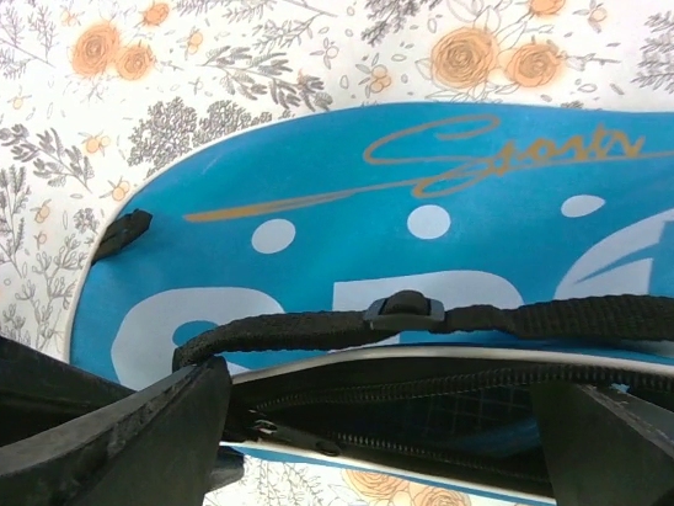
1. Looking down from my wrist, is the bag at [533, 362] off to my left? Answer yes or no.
no
